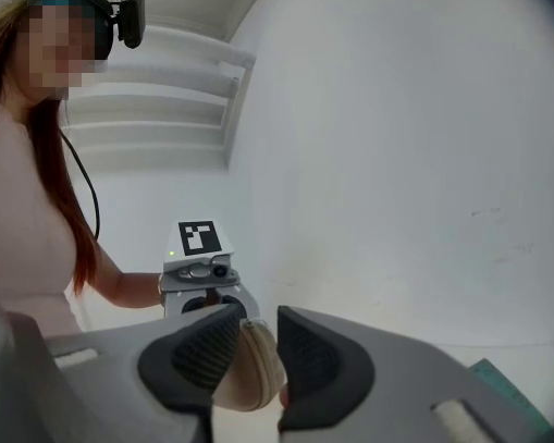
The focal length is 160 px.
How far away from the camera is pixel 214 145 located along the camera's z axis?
1070 mm

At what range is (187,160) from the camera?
0.939 metres

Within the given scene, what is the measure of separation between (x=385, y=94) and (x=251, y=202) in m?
0.721

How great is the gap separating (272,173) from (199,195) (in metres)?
0.524

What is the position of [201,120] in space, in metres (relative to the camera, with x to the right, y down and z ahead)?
(-0.535, -0.756, 1.021)

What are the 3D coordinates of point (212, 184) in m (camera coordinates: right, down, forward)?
(-0.419, -0.247, 1.012)

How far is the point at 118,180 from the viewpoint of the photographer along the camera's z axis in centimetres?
67.0

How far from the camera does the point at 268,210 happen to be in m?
0.762

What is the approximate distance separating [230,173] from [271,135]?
1.528 ft

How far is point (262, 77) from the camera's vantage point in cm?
66.4

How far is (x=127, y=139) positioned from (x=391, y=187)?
131.9 centimetres

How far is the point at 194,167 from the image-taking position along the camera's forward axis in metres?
0.959

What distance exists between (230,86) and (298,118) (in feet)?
2.141

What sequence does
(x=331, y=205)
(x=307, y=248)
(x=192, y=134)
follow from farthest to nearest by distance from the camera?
(x=192, y=134) → (x=307, y=248) → (x=331, y=205)

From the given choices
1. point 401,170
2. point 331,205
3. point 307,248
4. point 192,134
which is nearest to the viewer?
point 401,170

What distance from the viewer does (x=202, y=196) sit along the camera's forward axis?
0.961m

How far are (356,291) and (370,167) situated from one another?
35.8 cm

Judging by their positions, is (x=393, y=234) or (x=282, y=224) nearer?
(x=393, y=234)

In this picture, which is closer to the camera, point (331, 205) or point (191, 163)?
point (331, 205)

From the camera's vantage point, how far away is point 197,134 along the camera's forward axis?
39.51 inches

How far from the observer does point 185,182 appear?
911 mm

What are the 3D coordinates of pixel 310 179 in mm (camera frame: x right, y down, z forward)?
(118, -146, 559)

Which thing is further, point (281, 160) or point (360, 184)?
point (281, 160)
